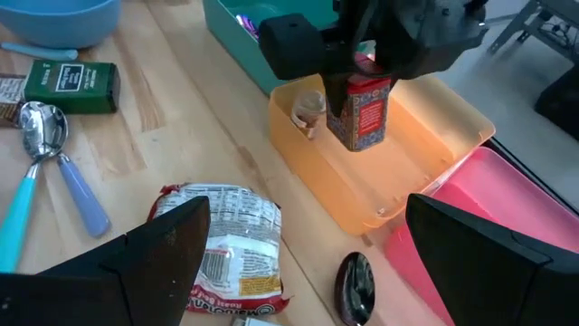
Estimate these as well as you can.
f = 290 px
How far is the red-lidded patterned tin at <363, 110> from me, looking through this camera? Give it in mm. 287 millimeters, roughly.
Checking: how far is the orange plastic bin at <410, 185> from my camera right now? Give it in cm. Maybe 38.4 centimeters.
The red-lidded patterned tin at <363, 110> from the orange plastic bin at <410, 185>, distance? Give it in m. They're about 0.152 meters apart.
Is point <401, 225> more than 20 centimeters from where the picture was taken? Yes
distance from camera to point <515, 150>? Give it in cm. Estimated at 190.3 centimeters.
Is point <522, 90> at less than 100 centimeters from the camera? No
